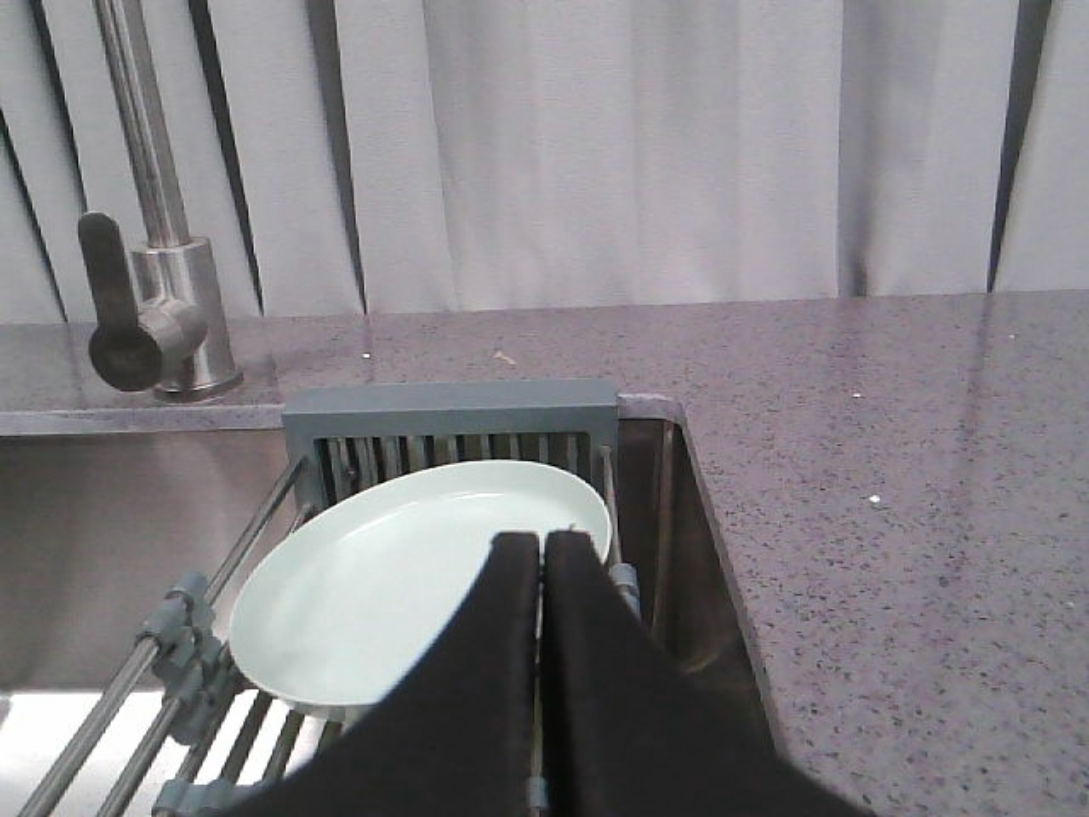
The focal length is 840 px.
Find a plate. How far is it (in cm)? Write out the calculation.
Location: (342, 608)
Edges: (246, 674), (563, 472)
Apparent size = sqrt((563 - 246)^2 + (674 - 472)^2) = 376 px
Actual size: about 18.2 cm
Distance = focal length * actual size / apparent size = 840 * 18.2 / 376 = 40.7 cm
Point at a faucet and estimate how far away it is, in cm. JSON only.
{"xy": [160, 339], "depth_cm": 46.3}
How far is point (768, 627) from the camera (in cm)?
29.8
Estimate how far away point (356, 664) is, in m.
0.372
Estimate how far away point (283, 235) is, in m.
0.640
